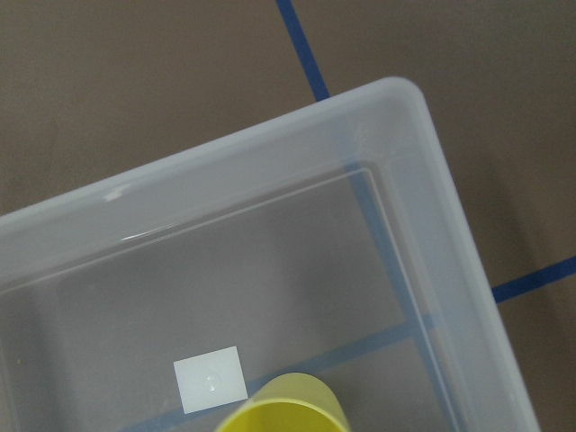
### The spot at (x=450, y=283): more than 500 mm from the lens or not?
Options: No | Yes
No

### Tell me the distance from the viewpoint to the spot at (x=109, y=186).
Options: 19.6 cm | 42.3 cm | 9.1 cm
19.6 cm

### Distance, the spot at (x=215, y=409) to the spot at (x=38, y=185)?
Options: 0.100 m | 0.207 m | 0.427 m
0.207 m

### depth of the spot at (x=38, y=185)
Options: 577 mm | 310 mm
310 mm

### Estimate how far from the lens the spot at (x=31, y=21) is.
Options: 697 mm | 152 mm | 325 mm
325 mm

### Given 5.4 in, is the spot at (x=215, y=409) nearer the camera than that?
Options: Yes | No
No

